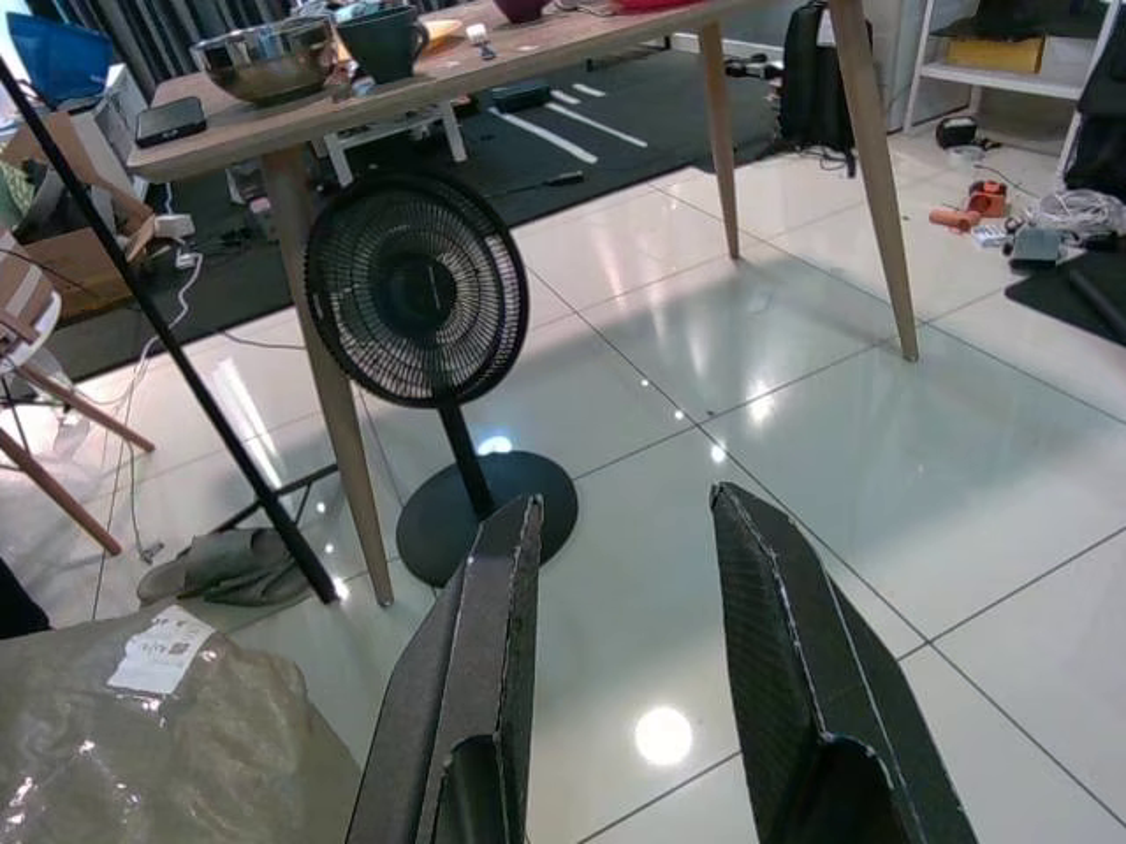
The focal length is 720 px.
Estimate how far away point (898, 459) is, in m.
1.13
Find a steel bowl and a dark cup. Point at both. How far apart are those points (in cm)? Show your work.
Steel bowl: at (271, 62), depth ≈ 78.0 cm
Dark cup: at (384, 39), depth ≈ 76.3 cm
Difference across the image ≈ 12.8 cm
Depth difference = 78.0 - 76.3 = 1.7 cm
Total distance = sqrt(difference across the image^2 + depth difference^2) = sqrt(12.8^2 + 1.7^2) = 12.9 cm
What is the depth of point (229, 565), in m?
1.14
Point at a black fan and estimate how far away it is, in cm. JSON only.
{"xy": [416, 282], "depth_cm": 91.2}
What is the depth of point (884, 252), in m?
1.21
